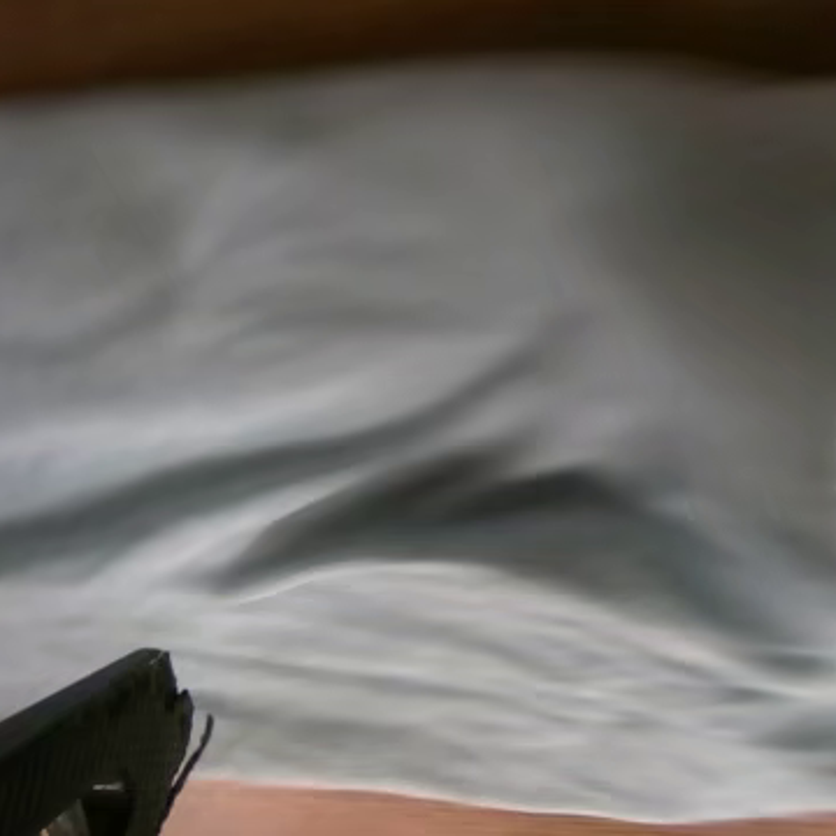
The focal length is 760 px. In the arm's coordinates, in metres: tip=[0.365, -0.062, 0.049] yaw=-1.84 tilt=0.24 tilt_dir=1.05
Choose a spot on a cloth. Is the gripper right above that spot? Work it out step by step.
Cloth: pixel (532, 398)
Spot straight below the gripper: (602, 485)
Error right in the picture ≈ -0.014 m
Error up in the picture ≈ 0.018 m
Picture right, in the arm's axes = (cos(yaw), sin(yaw)) = (cos(-1.84), sin(-1.84)) = (-0.266, -0.964)
Picture up, in the arm's axes = (-sin(yaw), cos(yaw)) = (0.964, -0.266)
Move = error right · picture right + error up · picture up = -0.014 · (-0.266, -0.964) + 0.018 · (0.964, -0.266) = (0.021, 0.009) m
Target = tip + move = (0.365, -0.062) + (0.021, 0.009) = (0.386, -0.053) m
Distance to move = √(0.021² + 0.009²) = 0.023 m
Lined up (within 0.02 m)? 0.023 ≥ 0.02, so no
